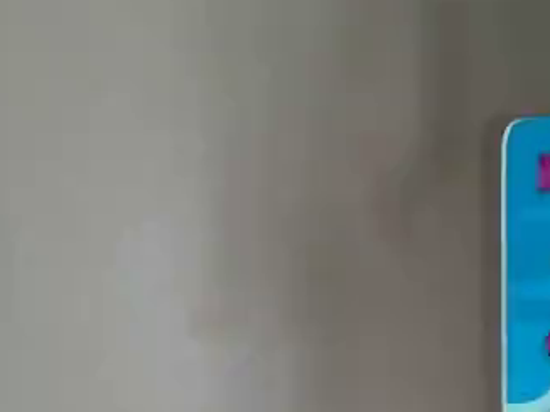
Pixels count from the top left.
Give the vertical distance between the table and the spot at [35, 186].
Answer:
0.000 m
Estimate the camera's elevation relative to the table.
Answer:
0.250 m
